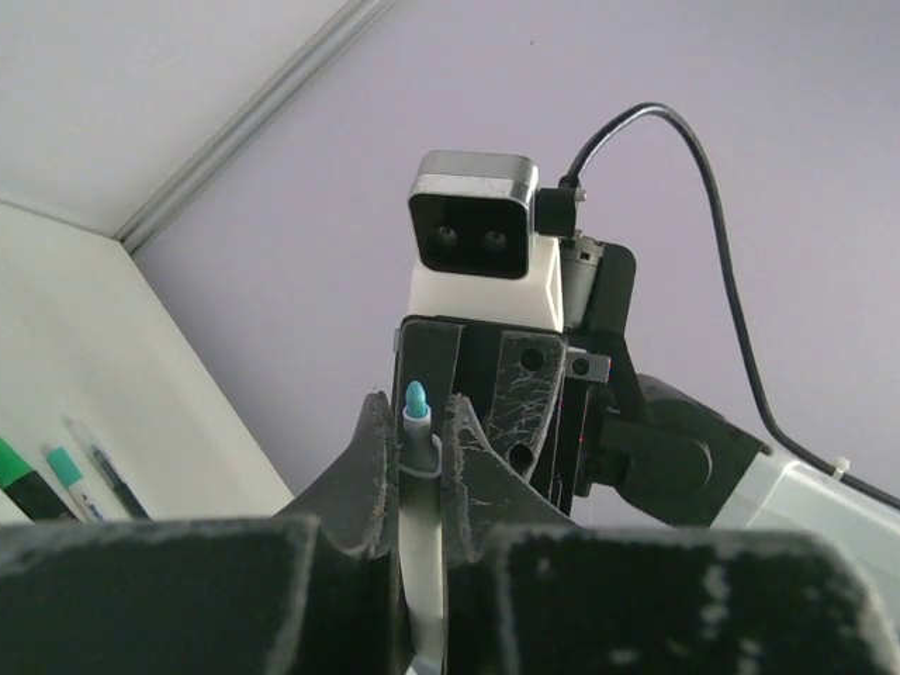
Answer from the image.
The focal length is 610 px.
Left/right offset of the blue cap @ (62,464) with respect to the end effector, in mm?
My estimate is 269 mm to the left.
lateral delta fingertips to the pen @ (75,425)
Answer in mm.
Close to 287 mm to the left.
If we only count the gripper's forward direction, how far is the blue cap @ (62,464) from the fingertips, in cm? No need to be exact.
13 cm along the approach axis.
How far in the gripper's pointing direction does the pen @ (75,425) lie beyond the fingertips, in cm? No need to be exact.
Approx. 18 cm.
